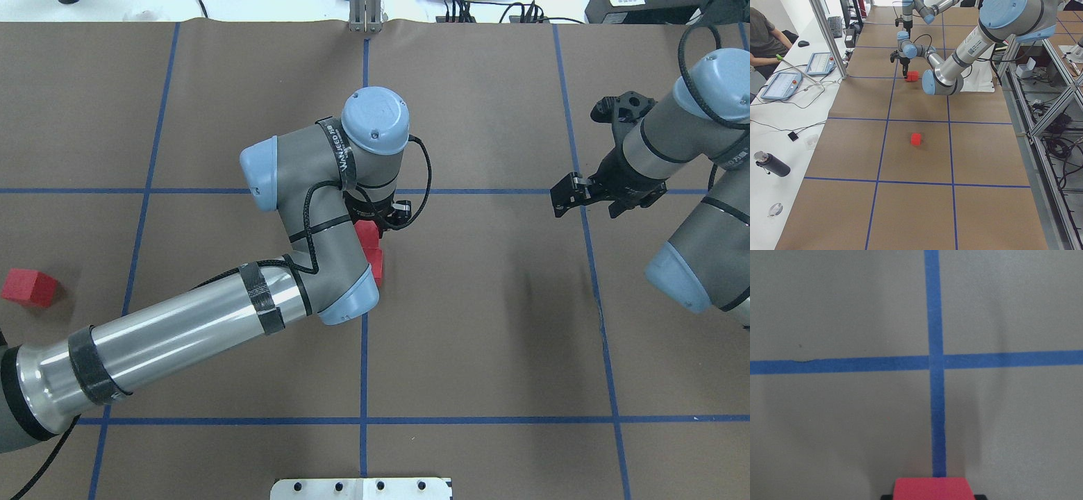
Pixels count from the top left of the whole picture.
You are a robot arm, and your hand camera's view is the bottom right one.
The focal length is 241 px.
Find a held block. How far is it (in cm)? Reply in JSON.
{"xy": [932, 489], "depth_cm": 15.5}
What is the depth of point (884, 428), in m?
0.175
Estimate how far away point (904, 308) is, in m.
0.171
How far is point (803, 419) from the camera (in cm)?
17.9
